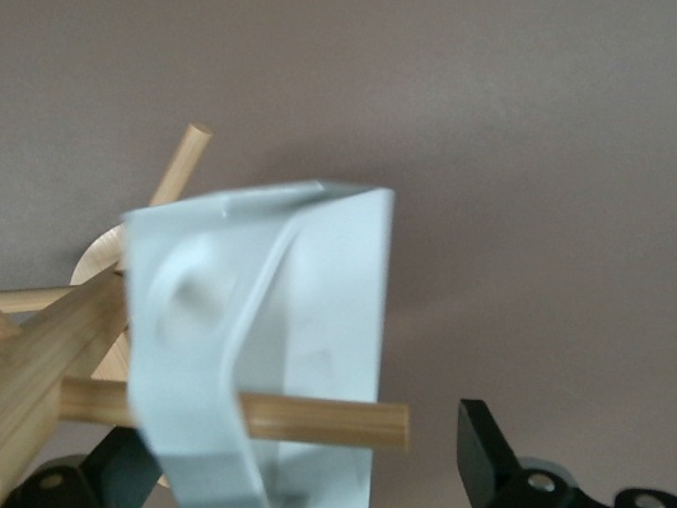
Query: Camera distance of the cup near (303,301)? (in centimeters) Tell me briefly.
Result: Somewhere near 12.5 cm.
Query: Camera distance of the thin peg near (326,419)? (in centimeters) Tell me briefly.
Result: The thin peg near (326,419) sits about 10.7 cm away.
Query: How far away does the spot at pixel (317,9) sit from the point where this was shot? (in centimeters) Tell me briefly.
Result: 36.4 cm from the camera.
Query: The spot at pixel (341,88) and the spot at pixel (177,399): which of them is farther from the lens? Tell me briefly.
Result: The spot at pixel (341,88) is more distant.
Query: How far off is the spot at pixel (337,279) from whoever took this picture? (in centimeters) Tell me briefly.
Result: That's 12.7 cm.
